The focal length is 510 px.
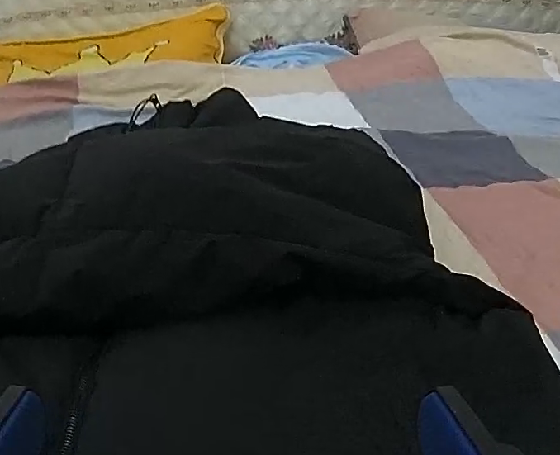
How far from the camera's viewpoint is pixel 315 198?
334 mm

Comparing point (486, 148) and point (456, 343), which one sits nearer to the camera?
point (456, 343)

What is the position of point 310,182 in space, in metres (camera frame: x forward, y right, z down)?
(0.341, 0.020, -0.031)

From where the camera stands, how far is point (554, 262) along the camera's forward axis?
0.434m

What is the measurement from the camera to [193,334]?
304mm

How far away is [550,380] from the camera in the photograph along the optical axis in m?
0.262

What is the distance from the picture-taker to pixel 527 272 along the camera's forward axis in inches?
16.65

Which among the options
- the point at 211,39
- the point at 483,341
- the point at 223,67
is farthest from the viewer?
the point at 211,39

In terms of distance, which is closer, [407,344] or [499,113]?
[407,344]

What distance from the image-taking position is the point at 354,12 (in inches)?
41.87

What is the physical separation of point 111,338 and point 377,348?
0.167 metres

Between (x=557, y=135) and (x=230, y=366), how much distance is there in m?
0.653

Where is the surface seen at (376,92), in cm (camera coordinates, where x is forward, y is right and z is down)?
(79.0, 15.7, -21.7)

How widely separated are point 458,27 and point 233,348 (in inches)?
34.04

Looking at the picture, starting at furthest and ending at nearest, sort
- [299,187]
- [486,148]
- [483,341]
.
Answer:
[486,148]
[299,187]
[483,341]

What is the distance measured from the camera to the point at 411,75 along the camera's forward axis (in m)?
0.815

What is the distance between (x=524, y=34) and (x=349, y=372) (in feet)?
2.904

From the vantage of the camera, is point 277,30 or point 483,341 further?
point 277,30

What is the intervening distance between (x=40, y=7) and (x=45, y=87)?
414 mm

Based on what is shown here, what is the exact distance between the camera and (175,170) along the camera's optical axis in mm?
321

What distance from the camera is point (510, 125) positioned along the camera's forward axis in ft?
2.304

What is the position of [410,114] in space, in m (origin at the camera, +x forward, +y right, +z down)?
(0.727, 0.196, -0.168)

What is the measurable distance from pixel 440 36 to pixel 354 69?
0.597 ft
